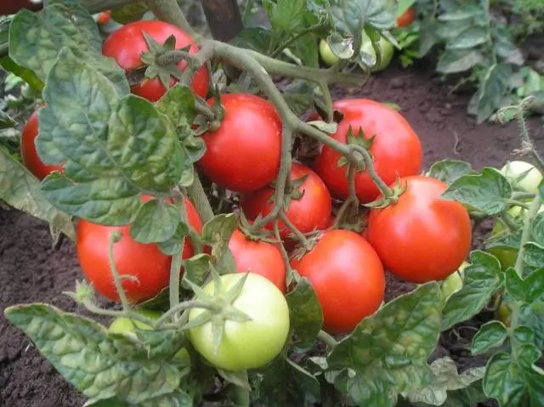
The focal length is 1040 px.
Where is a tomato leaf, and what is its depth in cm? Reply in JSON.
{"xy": [473, 289], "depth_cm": 64.5}
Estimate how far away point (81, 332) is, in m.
0.549
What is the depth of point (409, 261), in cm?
67.6
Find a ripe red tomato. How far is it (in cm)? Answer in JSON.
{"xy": [127, 259], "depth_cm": 60.1}
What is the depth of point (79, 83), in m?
0.547
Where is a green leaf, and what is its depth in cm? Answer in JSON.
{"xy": [102, 145], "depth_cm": 55.3}
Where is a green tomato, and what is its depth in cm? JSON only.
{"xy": [246, 333], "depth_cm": 54.5}
